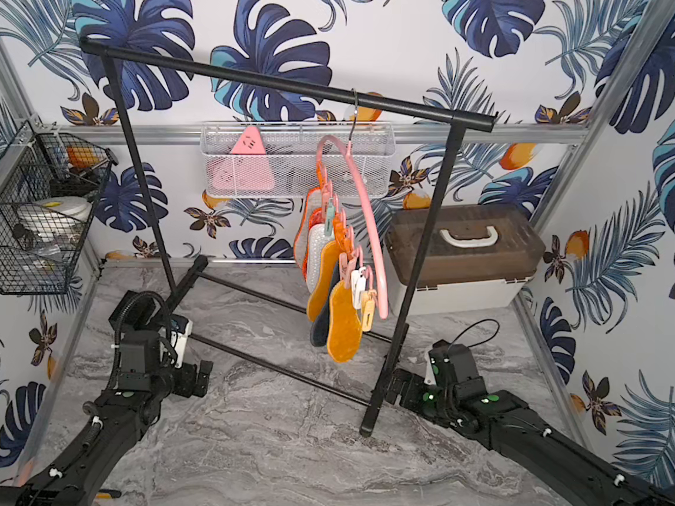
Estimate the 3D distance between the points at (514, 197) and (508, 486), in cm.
69.3
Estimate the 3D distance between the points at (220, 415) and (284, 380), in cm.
16.4
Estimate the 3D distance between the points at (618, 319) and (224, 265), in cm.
94.3
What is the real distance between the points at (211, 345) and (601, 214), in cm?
88.9
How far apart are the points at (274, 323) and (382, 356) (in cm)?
27.7
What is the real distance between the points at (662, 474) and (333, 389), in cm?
60.4
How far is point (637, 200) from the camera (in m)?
0.838
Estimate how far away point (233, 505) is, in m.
0.839
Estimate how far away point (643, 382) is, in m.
0.820
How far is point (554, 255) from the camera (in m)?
1.094
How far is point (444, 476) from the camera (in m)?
0.872
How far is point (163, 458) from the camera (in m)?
0.894
